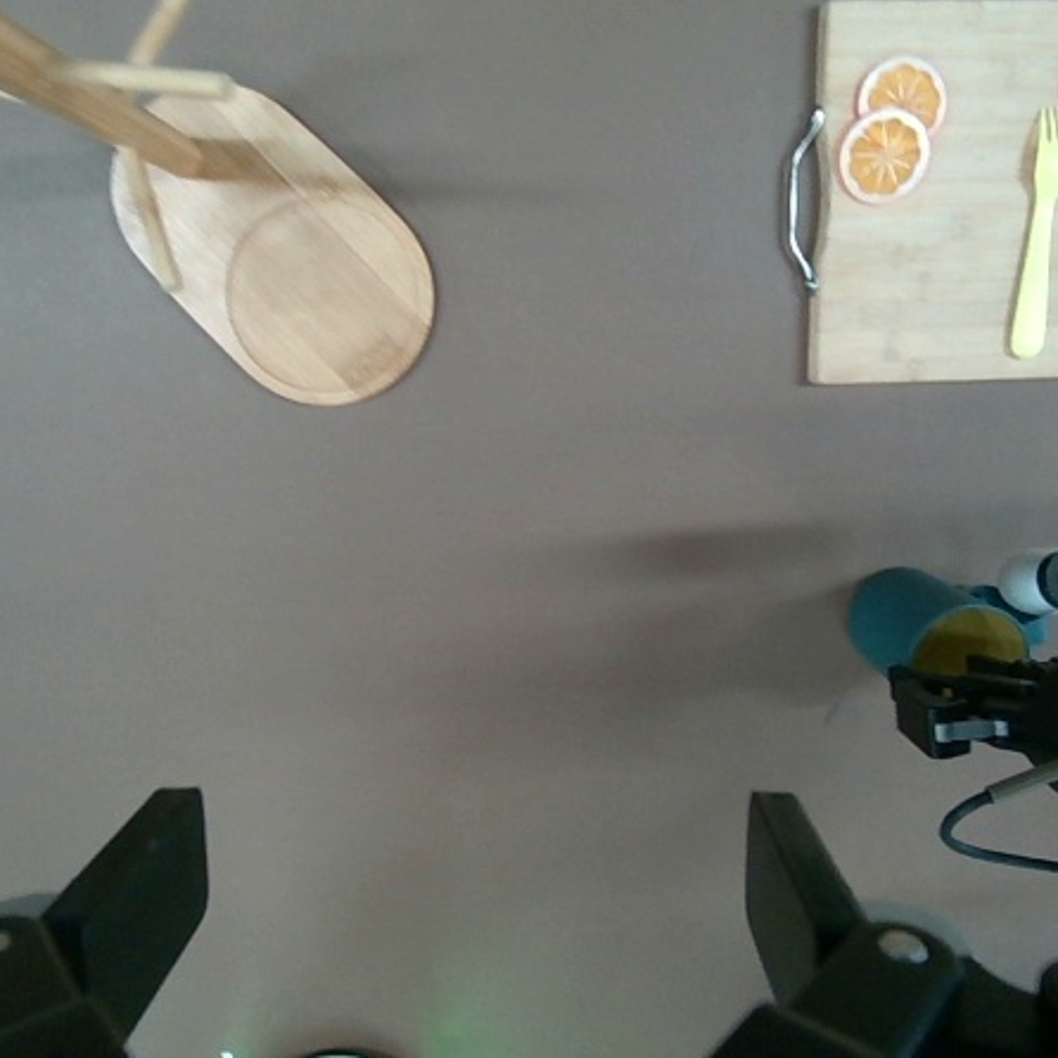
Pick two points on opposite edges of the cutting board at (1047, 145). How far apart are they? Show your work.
True span: about 23.7 cm
Endpoints: (1047, 1), (1047, 375)
Apparent span = 375 - 1 = 374 px
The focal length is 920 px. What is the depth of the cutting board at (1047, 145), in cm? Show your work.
Depth = focal length * true span / apparent span = 920 * 23.7 / 374 = 58.3 cm
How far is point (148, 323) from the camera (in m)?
0.582
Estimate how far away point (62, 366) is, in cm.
58.3
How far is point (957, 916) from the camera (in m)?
0.720
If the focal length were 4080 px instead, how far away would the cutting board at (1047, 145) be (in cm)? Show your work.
Depth = focal length * true span / apparent span = 4080 * 23.7 / 374 = 258.5 cm
